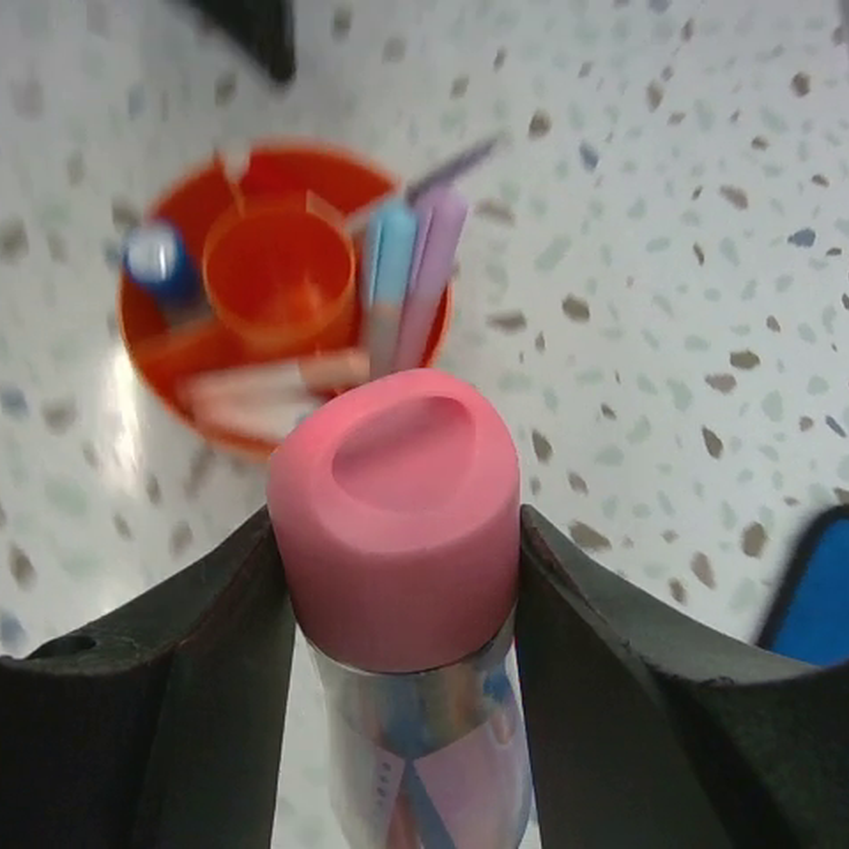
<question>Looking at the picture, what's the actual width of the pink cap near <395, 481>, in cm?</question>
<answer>3.8</answer>
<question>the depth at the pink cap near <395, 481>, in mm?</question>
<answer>107</answer>
